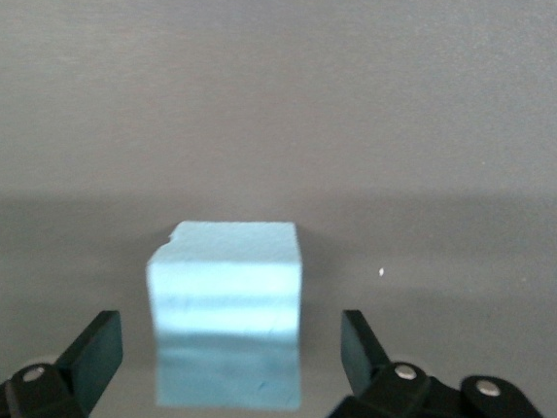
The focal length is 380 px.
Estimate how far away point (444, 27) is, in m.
0.173
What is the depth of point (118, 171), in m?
0.189
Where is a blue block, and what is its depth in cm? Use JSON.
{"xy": [225, 281], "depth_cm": 15.1}
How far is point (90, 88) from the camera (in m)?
0.181
